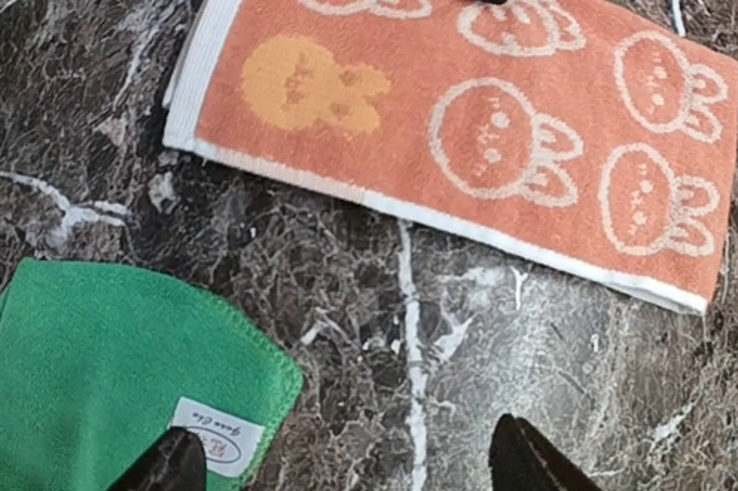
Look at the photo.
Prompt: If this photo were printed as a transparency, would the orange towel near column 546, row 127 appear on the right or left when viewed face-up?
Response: right

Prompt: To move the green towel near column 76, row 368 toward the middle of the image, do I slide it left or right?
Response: right

